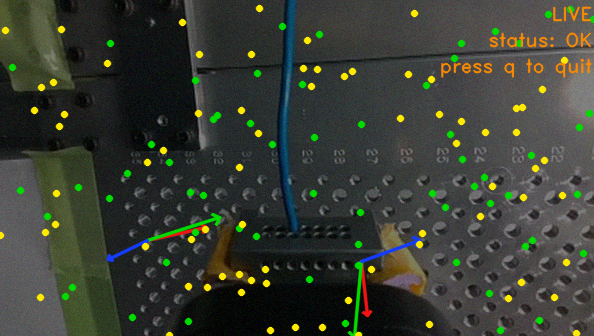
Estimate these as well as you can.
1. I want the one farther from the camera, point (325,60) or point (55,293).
point (55,293)
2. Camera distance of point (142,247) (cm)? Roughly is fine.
31 centimetres
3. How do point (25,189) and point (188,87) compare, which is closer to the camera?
point (188,87)
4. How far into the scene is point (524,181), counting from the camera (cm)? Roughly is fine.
24 centimetres
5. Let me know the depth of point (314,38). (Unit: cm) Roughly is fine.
24 centimetres
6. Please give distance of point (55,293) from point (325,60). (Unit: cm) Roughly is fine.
28 centimetres
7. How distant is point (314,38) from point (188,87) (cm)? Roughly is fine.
8 centimetres
